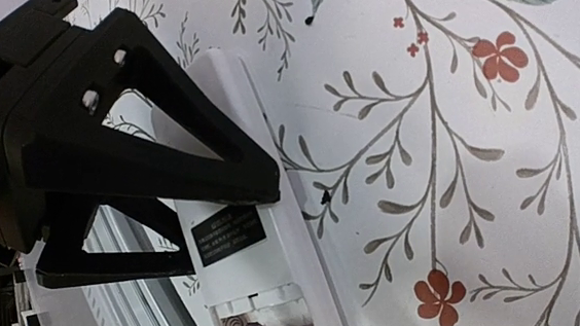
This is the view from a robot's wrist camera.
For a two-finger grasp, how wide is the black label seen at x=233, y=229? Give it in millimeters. Maybe 16 millimeters.
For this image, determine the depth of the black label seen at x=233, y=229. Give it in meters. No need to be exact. Close to 0.13 meters.
